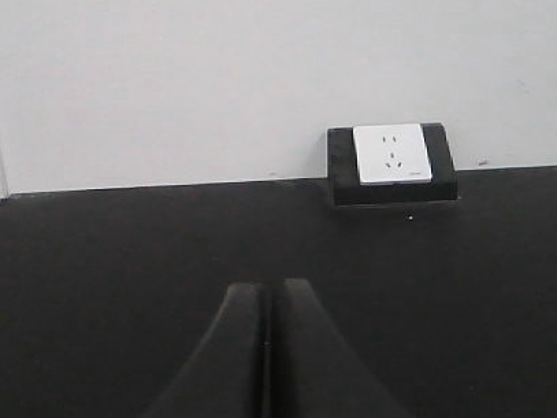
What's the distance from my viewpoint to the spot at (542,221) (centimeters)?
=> 74.0
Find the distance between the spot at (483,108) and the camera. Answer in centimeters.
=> 84.8
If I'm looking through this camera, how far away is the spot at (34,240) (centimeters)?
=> 75.0
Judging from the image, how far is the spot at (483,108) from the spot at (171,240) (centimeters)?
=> 42.6
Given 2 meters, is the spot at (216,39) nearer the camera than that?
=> yes
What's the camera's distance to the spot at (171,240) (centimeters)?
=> 73.7
